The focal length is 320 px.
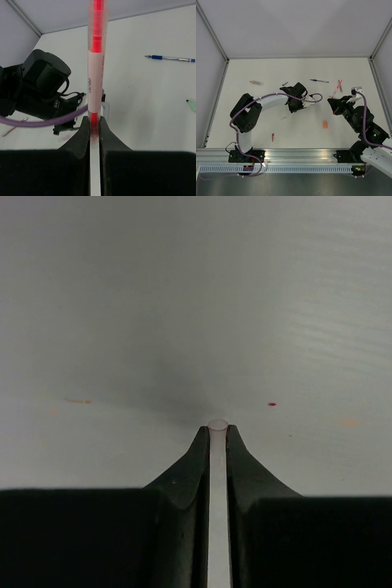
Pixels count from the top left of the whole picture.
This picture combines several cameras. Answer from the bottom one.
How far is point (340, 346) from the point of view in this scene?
0.135 meters

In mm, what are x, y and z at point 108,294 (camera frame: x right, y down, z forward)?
(-36, -41, 138)

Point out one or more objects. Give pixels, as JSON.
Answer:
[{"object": "thin pale rod", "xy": [217, 426]}]

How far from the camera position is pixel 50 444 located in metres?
0.187

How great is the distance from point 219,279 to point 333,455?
0.354ft

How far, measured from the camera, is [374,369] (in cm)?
13.8

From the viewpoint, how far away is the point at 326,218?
11.2 cm

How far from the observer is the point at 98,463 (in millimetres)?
190

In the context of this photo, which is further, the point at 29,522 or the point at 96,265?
the point at 96,265

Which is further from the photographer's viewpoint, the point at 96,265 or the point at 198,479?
the point at 96,265

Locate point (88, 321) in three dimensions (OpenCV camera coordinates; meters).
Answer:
(-0.047, -0.031, 0.146)

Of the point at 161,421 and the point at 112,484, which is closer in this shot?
the point at 161,421

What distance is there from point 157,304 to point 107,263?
25mm

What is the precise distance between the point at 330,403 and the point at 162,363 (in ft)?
0.271

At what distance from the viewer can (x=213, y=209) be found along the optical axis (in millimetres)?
116

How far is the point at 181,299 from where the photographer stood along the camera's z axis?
135 millimetres

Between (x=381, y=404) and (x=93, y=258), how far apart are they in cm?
14.4

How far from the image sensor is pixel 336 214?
0.364 feet
